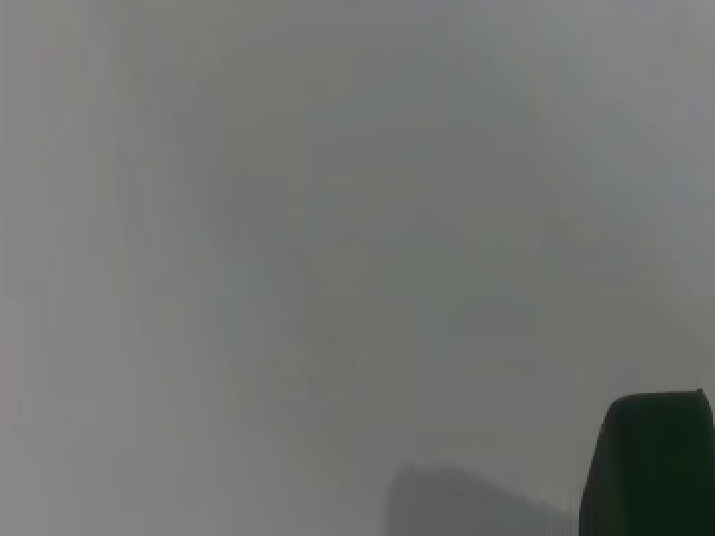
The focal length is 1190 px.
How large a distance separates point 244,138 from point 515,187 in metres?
0.071

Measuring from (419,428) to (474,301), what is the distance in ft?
0.117

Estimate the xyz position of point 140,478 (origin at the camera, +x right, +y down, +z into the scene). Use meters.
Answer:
(-0.048, 0.047, 0.267)

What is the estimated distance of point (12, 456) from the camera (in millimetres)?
269

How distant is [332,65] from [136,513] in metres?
0.129

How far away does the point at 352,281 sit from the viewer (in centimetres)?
29.1

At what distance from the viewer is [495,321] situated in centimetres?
28.7

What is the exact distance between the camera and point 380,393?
0.277 m

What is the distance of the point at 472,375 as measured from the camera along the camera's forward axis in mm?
280

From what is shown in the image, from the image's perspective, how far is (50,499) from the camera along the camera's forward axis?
10.40 inches

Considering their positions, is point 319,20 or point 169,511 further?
point 319,20

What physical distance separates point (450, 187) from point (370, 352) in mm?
51

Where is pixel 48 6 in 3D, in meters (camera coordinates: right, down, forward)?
(-0.083, -0.071, 0.328)

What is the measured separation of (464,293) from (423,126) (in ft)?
0.163

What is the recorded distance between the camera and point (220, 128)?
31.1 centimetres

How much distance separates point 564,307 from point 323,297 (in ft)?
0.192

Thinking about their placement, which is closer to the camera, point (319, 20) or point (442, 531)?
point (442, 531)

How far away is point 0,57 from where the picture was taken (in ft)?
1.049

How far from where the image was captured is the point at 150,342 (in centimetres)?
28.2

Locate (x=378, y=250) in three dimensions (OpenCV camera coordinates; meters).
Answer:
(0.005, -0.004, 0.295)
